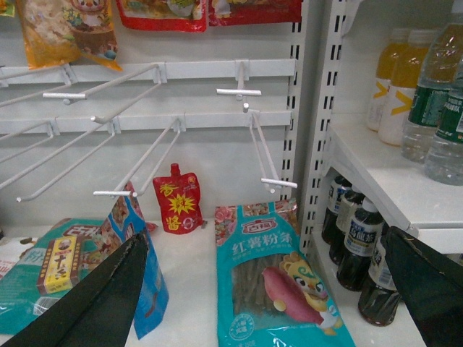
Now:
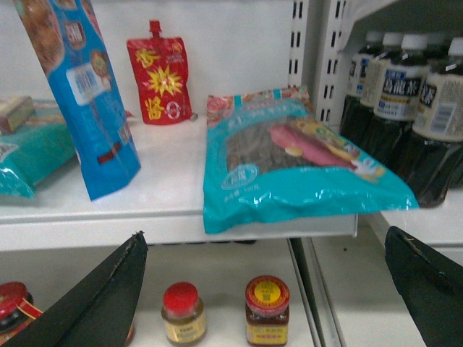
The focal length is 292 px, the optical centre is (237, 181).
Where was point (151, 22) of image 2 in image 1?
[172, 166]
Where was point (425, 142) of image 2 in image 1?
[376, 286]
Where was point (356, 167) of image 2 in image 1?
[322, 319]
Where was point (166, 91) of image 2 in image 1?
[182, 211]
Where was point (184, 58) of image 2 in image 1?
[197, 186]
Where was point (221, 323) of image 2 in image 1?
out of view
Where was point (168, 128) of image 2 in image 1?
[184, 237]
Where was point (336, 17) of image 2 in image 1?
[318, 151]
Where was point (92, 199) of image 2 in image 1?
[139, 338]
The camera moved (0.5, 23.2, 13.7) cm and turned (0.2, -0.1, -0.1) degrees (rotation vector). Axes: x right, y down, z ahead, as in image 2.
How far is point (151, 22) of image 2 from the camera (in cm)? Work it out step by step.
Same point in image 1: (172, 166)
Lens distortion: small
With the camera's turn undone = (172, 166) rotated by (-0.2, 0.1, 0.1) degrees = (173, 167)
Parallax in y = 167 - 22 = 145 px
Pixels from centre = 167 - 181 = -14 px
Depth = (focal length × move down - pixels from centre × move ahead) / parallax = (292 × 23.2 - (-14) × 13.7) / 145 = (6774.4 - (-191.8)) / 145 = 6966.2 / 145 = 48.0 cm
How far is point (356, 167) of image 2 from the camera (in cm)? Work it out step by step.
Same point in image 1: (322, 319)
Lens distortion: small
With the camera's turn undone = (322, 319) rotated by (-0.2, 0.1, 0.1) degrees = (322, 320)
Parallax in y = 320 - 167 = 153 px
Pixels from centre = 320 - 181 = 139 px
Depth = (focal length × move down - pixels from centre × move ahead) / parallax = (292 × 23.2 - 139 × 13.7) / 153 = (6774.4 - 1904.3) / 153 = 4870.1 / 153 = 31.8 cm
